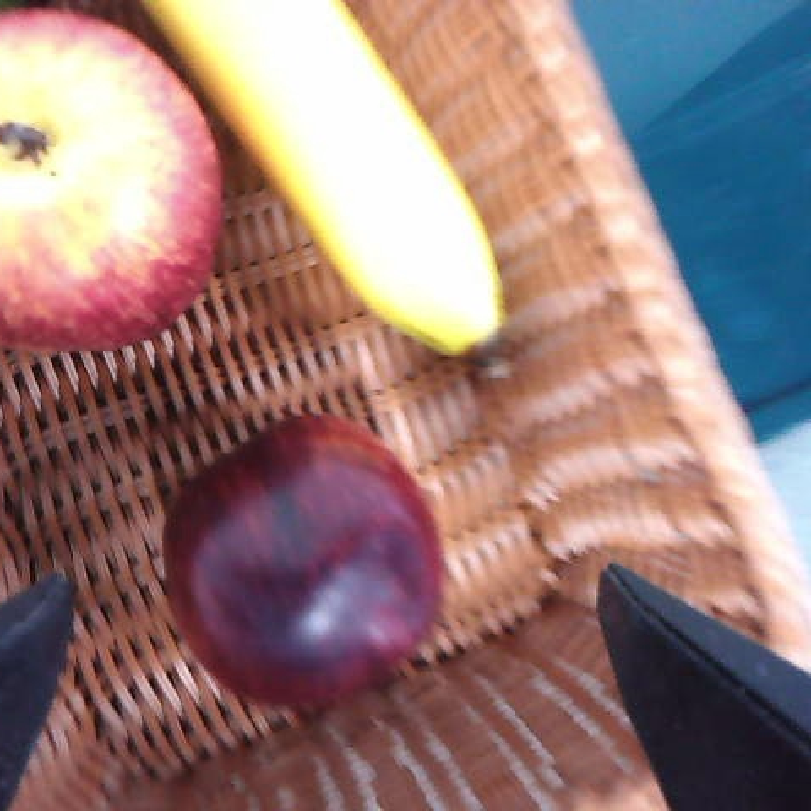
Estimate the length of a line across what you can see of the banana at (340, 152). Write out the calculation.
Actual size ≈ 3.8 cm
Edge pixels: (282, 196), (410, 102)
Apparent size = sqrt((410 - 282)^2 + (196 - 102)^2) = 159 px
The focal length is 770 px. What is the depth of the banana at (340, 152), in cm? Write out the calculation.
Distance from the camera = focal length * actual size / apparent size = 770 * 3.8 / 159 = 18.4 cm
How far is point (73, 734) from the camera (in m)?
0.191
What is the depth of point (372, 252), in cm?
17.7
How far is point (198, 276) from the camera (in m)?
0.171
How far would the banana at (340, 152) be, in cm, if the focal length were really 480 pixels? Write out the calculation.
Distance from the camera = focal length * actual size / apparent size = 480 * 3.8 / 159 = 11.5 cm
